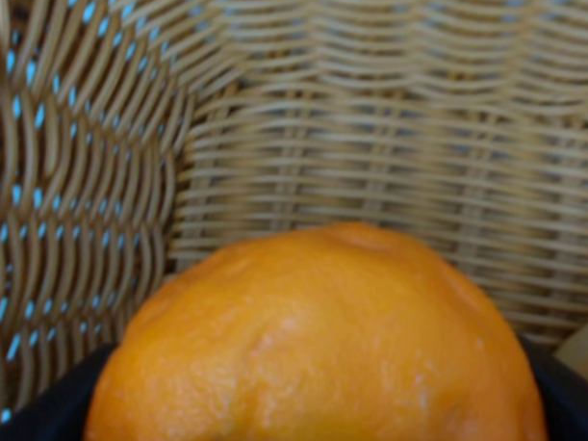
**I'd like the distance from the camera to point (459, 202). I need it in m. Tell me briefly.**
Maybe 0.16 metres.

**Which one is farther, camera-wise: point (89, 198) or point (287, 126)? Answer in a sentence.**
Point (287, 126) is the farther one.

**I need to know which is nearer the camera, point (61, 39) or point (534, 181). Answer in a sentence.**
Point (61, 39) is closest.

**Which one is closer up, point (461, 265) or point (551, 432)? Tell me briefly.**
Point (551, 432).

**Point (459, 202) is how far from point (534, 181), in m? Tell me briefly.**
Roughly 0.02 metres.

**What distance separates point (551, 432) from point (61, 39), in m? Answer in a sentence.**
They're about 0.12 metres apart.

